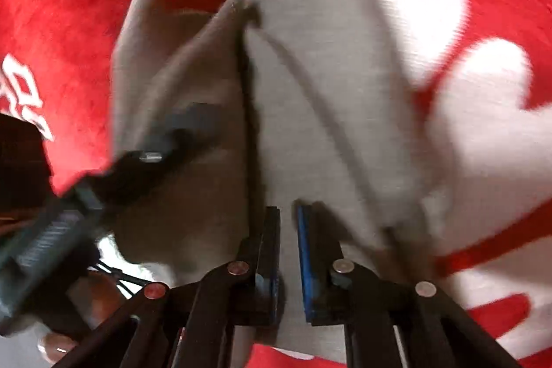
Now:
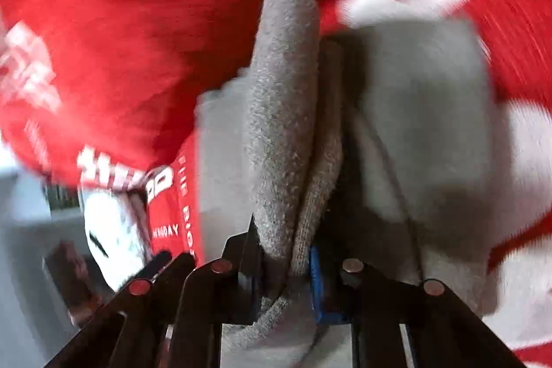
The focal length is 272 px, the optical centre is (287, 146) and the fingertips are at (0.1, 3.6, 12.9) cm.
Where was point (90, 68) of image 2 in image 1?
[69, 78]
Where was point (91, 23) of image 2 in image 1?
[63, 33]
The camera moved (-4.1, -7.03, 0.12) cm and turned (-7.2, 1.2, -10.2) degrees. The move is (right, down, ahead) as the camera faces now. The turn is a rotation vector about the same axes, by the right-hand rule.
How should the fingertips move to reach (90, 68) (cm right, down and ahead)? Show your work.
Same point in image 1: (69, 78)
Lens distortion: too large to triangulate
Estimated depth ≈ 21.0 cm
Right of the camera ≈ -19.6 cm
Down from the camera ≈ -7.8 cm
Offset = (right, down, depth) - fingertips = (-19.6, -7.8, 21.0) - (0.1, 3.6, 12.9) = (-19.7, -11.4, 8.1) cm
Would closing now pinch that exact spot? no
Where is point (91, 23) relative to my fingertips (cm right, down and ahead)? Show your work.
Same point in image 1: (63, 33)
Lens distortion: too large to triangulate
Estimated depth ≈ 15.3 cm
Right of the camera ≈ -15.2 cm
Down from the camera ≈ -9.5 cm
Offset = (right, down, depth) - fingertips = (-15.2, -9.5, 15.3) - (0.1, 3.6, 12.9) = (-15.3, -13.1, 2.4) cm
Would closing now pinch that exact spot? no
